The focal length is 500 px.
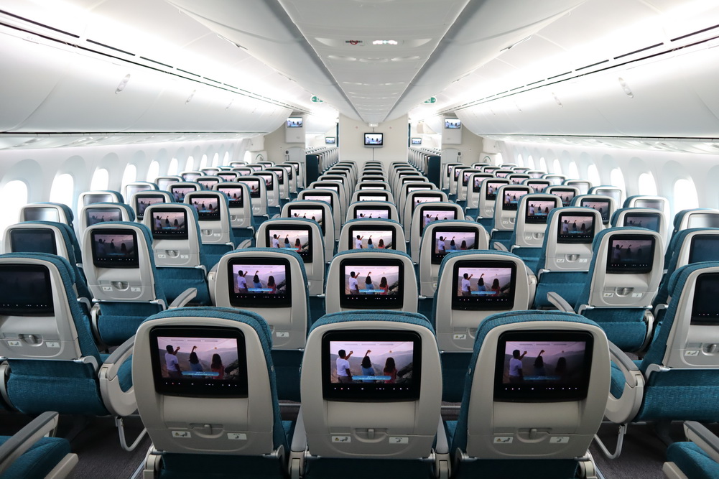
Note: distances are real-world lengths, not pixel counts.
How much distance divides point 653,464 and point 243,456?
2960 millimetres

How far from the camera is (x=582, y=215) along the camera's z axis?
5570 millimetres

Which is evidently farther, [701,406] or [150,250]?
[150,250]

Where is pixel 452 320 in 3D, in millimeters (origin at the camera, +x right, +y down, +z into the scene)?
(689, 599, 3658)

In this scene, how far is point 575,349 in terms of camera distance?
2.17m

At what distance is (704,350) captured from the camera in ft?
10.0

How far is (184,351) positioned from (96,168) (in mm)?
11509

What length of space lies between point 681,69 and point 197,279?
6.33m

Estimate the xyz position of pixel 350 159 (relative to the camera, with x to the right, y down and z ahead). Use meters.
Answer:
(-0.48, -4.13, 25.70)

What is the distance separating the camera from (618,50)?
6.72 meters

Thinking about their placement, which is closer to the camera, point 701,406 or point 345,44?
point 701,406

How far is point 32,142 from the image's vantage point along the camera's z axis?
7688mm

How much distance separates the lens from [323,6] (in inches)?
134

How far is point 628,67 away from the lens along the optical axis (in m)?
7.06

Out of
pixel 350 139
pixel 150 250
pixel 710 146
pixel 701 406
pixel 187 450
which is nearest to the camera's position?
pixel 187 450

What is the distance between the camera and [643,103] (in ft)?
25.4

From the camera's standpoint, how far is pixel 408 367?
86.0 inches

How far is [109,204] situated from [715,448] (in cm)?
640

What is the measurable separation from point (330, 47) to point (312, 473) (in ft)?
13.5

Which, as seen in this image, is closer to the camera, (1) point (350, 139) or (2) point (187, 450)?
(2) point (187, 450)

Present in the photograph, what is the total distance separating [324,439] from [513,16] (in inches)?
139

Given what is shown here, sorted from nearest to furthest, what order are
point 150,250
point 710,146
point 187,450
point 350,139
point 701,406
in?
point 187,450 → point 701,406 → point 150,250 → point 710,146 → point 350,139

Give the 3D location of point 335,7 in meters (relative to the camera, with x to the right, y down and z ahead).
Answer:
(-0.17, -1.62, 3.46)
